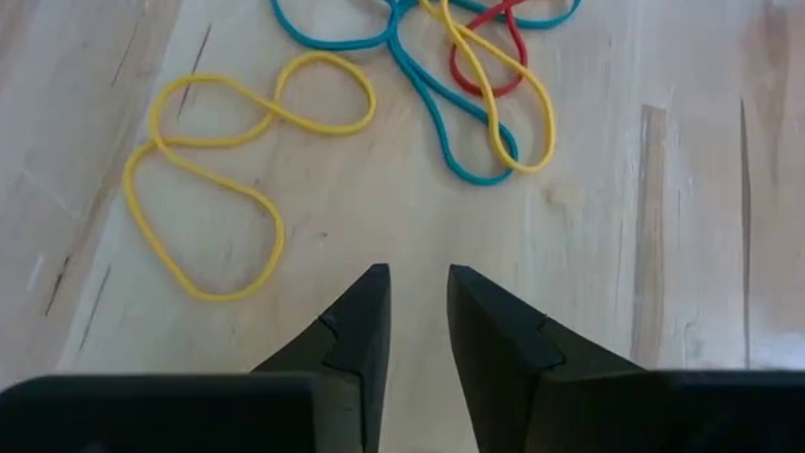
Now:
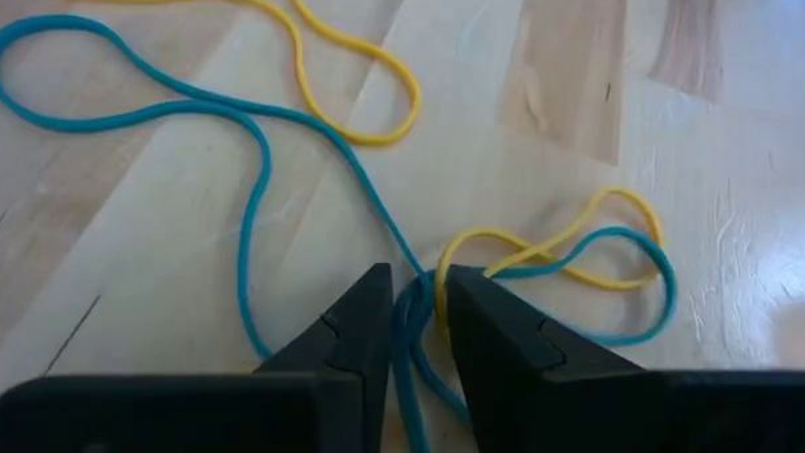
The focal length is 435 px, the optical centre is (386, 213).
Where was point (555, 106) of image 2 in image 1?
out of view
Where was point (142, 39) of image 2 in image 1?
out of view
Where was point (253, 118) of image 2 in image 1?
out of view
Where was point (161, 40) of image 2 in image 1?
out of view
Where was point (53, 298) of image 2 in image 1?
[183, 28]
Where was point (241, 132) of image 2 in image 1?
out of view
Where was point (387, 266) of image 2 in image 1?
on the gripper
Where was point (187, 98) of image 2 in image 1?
out of view
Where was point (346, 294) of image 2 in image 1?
on the gripper
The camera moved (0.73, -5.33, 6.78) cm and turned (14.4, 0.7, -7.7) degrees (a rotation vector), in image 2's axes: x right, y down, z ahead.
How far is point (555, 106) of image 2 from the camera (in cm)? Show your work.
In image 1: out of view, so can't triangulate
Estimated depth ≈ 14.9 cm
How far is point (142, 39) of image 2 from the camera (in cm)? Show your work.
In image 1: out of view, so can't triangulate
Estimated depth ≈ 12.9 cm
